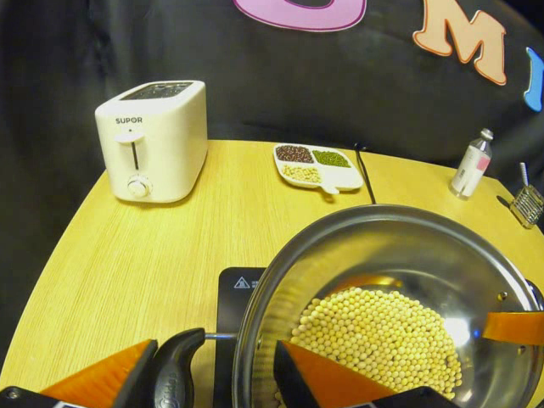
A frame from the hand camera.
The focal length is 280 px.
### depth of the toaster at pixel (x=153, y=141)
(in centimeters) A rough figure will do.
Roughly 30 cm.

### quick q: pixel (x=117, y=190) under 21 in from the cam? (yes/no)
Yes.

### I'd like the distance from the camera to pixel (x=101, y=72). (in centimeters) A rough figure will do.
Roughly 44 cm.

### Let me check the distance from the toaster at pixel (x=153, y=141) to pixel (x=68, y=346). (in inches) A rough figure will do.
Roughly 11 in.

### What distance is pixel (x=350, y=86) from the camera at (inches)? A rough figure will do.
Roughly 21 in.

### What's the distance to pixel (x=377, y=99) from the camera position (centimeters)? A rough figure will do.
Roughly 54 cm.

